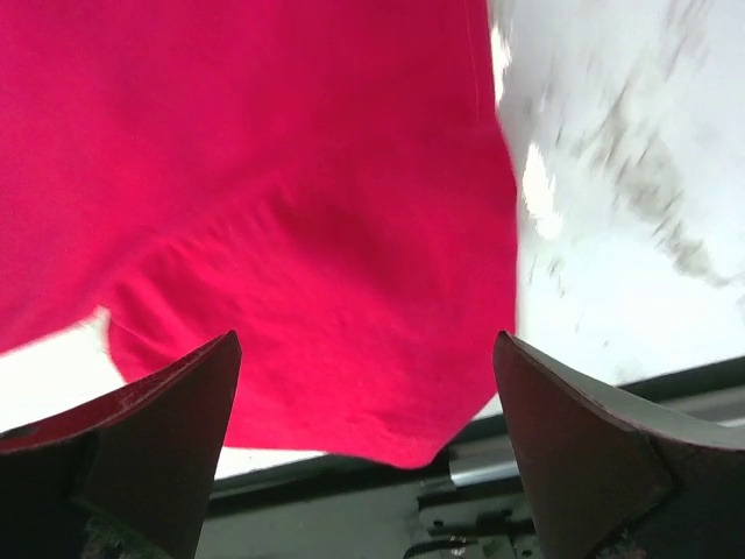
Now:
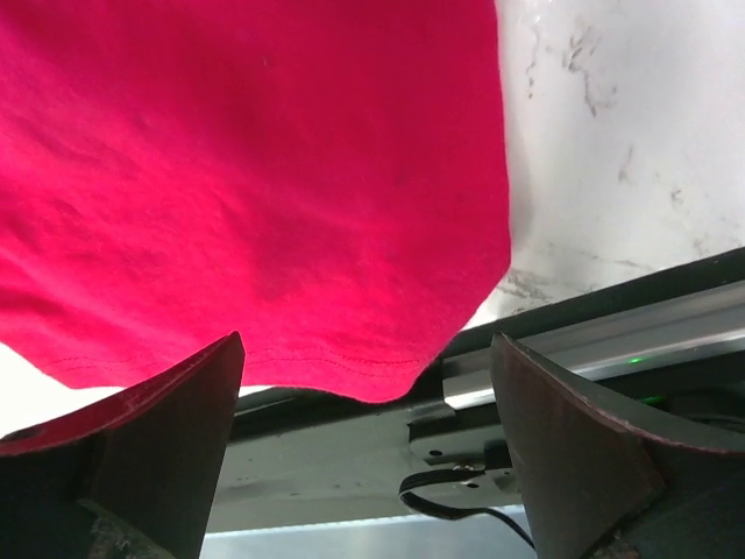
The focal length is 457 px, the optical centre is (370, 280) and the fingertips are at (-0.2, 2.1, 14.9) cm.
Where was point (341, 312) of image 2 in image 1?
[394, 396]
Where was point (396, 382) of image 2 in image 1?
[425, 451]
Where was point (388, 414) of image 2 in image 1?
[404, 486]
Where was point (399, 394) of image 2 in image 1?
[425, 462]
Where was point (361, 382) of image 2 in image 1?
[399, 451]
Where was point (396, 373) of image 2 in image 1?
[427, 444]
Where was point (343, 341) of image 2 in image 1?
[391, 418]
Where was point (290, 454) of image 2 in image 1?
[309, 523]
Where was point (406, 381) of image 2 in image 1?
[432, 451]
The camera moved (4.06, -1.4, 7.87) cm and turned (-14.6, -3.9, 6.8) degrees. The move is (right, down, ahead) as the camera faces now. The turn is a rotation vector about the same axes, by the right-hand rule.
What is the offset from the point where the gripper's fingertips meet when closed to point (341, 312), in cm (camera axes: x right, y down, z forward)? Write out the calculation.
In image 1: (394, 396)
Lens distortion: small
Without the rotation = (394, 396) rotated by (14.6, 3.9, -6.8) degrees = (431, 272)
Shift in x = 431 − 341 = 90 px
Pixels from centre = 431 − 370 = 61 px
Depth = (focal length × move right − pixels from centre × move ahead) / shift = (457 × 4.06 − 61 × 7.87) / 90 = (1855.42 − 480.07) / 90 = 1375.35 / 90 = 15.3 cm
Right of the camera = (x − centre x) × depth / focal length = (341 − 370) × 15.3 / 457 = -1.0 cm
Down from the camera = (y − centre y) × depth / focal length = (312 − 280) × 15.3 / 457 = 1.1 cm
From the fingertips = (right, down, depth) − fingertips = (-1.0, 1.1, 15.3) − (-0.2, 2.1, 14.9) = (-0.8, -1.0, 0.4) cm
Between the fingers? maybe
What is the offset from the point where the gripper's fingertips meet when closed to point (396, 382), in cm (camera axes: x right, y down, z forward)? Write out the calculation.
In image 1: (425, 451)
Lens distortion: small
Without the rotation = (425, 451) rotated by (14.6, 3.9, -6.8) degrees = (465, 320)
Shift in x = 465 − 396 = 69 px
Pixels from centre = 465 − 370 = 95 px
Depth = (focal length × move right − pixels from centre × move ahead) / shift = (457 × 4.06 − 95 × 7.87) / 69 = (1855.42 − 747.65) / 69 = 1107.77 / 69 = 16.1 cm
Right of the camera = (x − centre x) × depth / focal length = (396 − 370) × 16.1 / 457 = 0.9 cm
Down from the camera = (y − centre y) × depth / focal length = (382 − 280) × 16.1 / 457 = 3.6 cm
From the fingertips = (right, down, depth) − fingertips = (0.9, 3.6, 16.1) − (-0.2, 2.1, 14.9) = (1.1, 1.5, 1.2) cm
Between the fingers? no
